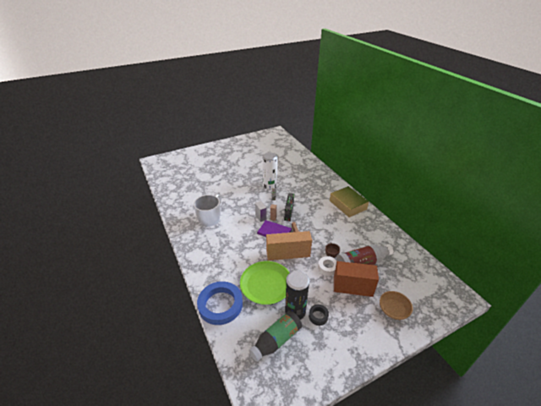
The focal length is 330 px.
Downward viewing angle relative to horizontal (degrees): 39 deg
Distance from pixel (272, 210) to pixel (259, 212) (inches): 1.8 inches
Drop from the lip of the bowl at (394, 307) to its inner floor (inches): 0.7 inches
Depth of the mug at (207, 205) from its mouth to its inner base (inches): 2.6 inches
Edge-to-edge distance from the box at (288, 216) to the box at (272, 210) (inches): 1.1 inches
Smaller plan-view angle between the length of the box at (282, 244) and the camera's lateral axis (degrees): 6 deg
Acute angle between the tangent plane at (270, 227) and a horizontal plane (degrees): 0 deg
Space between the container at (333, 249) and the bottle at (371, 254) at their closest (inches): 0.7 inches
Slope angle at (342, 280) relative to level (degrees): 89 deg
